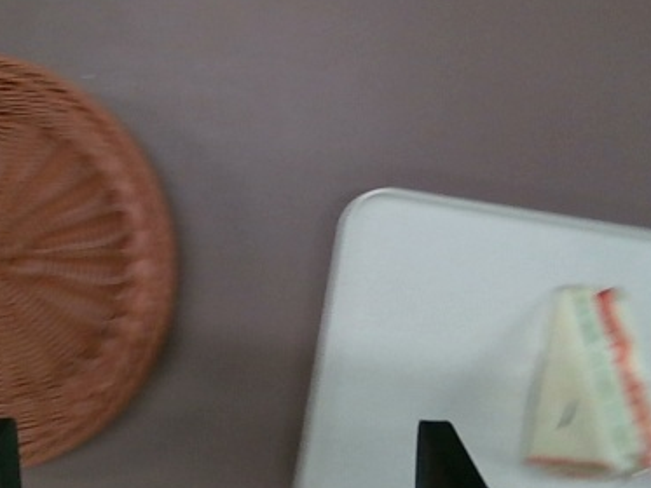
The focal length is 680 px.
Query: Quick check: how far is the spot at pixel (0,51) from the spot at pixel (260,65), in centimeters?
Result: 19.9 cm.
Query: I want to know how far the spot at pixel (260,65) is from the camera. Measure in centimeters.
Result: 50.9 cm.
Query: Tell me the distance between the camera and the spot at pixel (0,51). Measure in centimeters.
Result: 49.2 cm.
